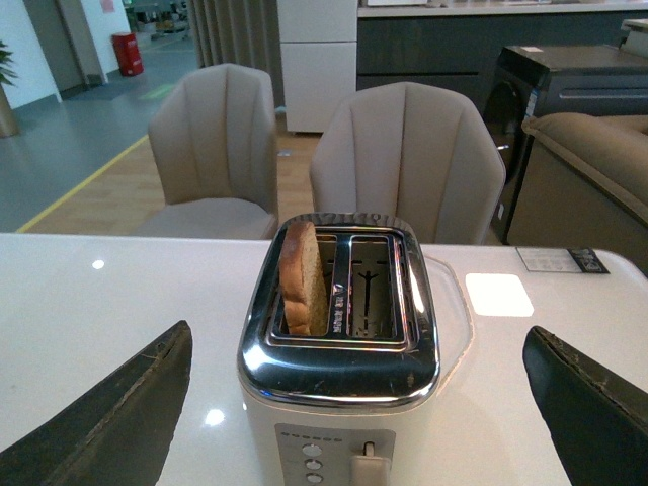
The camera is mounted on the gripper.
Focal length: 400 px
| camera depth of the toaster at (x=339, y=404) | 10.5 inches |
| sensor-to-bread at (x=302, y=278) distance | 12.9 inches |
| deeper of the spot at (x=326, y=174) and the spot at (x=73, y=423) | the spot at (x=326, y=174) |
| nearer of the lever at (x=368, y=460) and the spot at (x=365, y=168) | the lever at (x=368, y=460) |
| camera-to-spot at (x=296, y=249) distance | 13.5 inches |
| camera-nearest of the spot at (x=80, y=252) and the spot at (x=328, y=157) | the spot at (x=80, y=252) |
